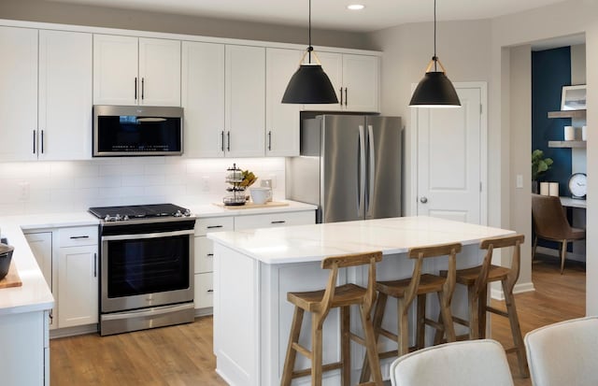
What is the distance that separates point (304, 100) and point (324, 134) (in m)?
1.89

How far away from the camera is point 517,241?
3.73m

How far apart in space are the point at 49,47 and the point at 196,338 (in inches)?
98.4

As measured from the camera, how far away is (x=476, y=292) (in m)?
3.72

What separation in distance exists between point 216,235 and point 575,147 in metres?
5.33

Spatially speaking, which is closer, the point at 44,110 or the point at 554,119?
the point at 44,110

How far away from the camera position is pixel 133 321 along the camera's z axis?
4.85m

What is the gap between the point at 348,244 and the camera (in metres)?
3.54

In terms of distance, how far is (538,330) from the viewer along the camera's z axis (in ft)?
6.66

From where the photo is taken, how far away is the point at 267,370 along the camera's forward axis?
3.36 meters

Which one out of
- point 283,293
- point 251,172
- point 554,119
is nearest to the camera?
point 283,293

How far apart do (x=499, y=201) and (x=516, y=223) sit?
495 millimetres

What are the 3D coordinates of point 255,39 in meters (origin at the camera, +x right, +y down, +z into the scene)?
(-0.42, -1.47, 5.91)

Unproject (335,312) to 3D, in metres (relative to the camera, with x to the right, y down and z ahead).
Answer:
(0.21, 0.69, 3.53)

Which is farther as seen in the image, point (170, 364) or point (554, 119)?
point (554, 119)

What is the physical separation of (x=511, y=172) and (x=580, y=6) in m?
1.69

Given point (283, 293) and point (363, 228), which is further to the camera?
point (363, 228)

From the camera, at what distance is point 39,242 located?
14.8 ft

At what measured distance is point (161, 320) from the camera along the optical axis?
195 inches

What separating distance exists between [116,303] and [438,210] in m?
3.06

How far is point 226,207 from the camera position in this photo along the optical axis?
543 centimetres

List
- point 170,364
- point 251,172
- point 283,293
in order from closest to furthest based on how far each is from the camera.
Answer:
1. point 283,293
2. point 170,364
3. point 251,172

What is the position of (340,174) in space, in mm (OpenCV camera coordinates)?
(379, -170, 5613)
